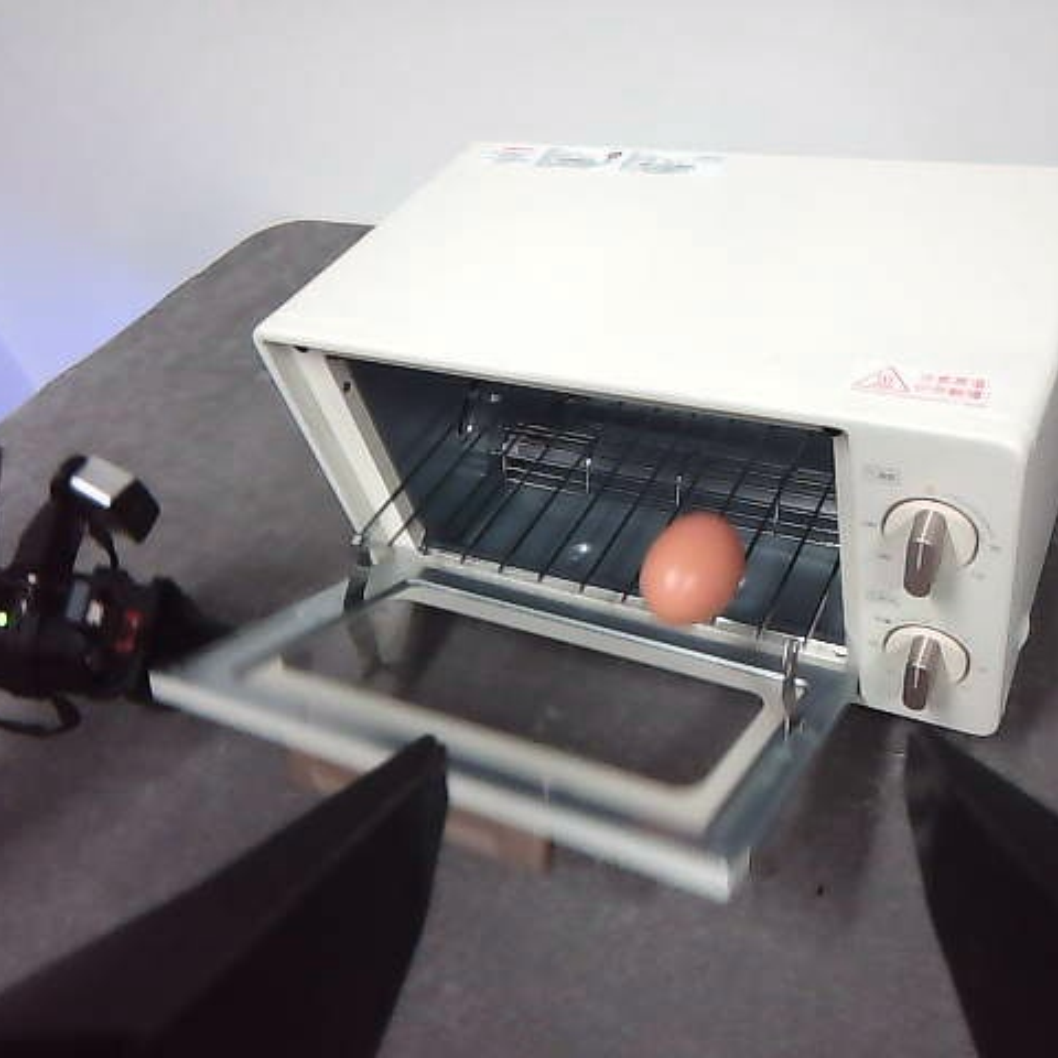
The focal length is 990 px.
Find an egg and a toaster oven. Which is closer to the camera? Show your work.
Egg: pixel (693, 567), depth ≈ 46.6 cm
Toaster oven: pixel (580, 347), depth ≈ 42.1 cm
Depths: 42.1 < 46.6
Closer to the camera: toaster oven
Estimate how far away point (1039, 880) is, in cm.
8.4
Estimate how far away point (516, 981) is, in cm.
43.6
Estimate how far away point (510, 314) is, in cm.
44.8
